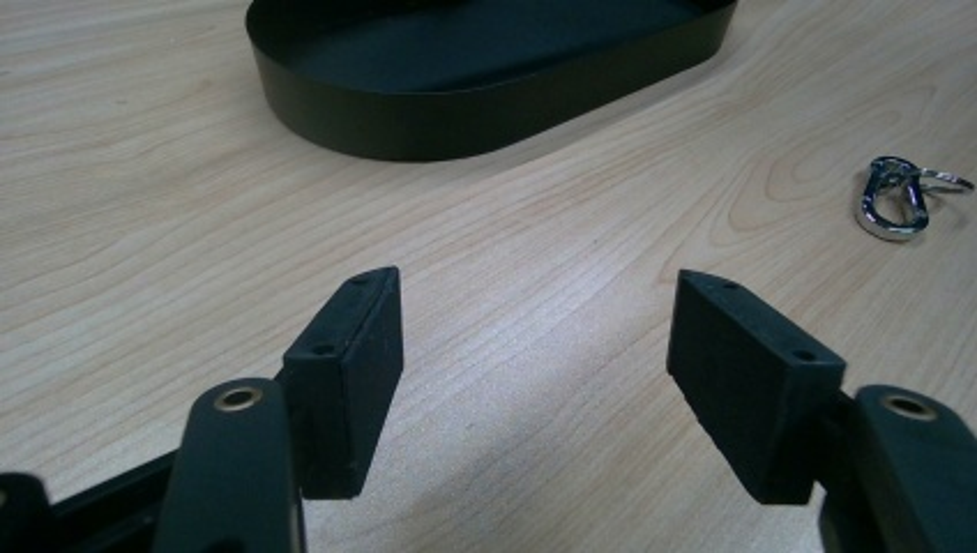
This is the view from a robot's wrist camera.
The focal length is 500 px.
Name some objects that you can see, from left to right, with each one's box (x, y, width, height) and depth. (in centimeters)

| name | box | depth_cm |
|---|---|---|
| black oval tray | [247, 0, 488, 161] | 25.5 |
| silver metal carabiner | [855, 157, 120, 85] | 20.9 |

